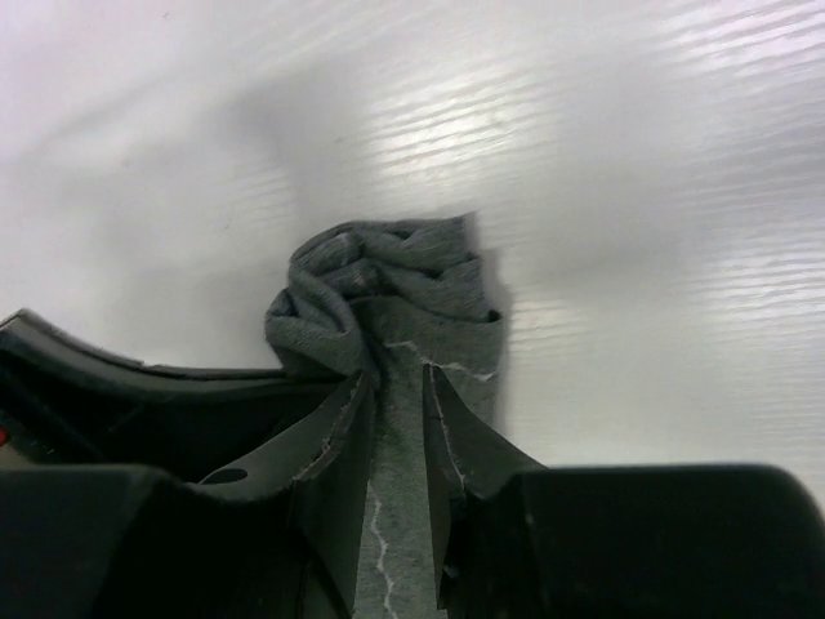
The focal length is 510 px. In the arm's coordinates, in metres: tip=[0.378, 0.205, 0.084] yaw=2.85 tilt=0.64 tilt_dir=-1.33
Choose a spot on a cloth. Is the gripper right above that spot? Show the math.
Cloth: at (382, 297)
Where the gripper would land: (444, 327)
Offset right in the picture ≈ -0.025 m
Offset up in the picture ≈ 0.010 m
Picture right, in the arm's axes = (cos(yaw), sin(yaw)) = (cos(2.85), sin(2.85)) = (-0.958, 0.287)
Picture up, in the arm's axes = (-sin(yaw), cos(yaw)) = (-0.287, -0.958)
Move = offset right × picture right + offset up × picture up = -0.025 × (-0.958, 0.287) + 0.010 × (-0.287, -0.958) = (0.021, -0.017) m
Target = tip + move = (0.378, 0.205) + (0.021, -0.017) = (0.399, 0.188) m
Distance to move = √(0.021² + (-0.017)²) = 0.027 m
Lined up (within 0.02 m)? 0.027 ≥ 0.02, so no
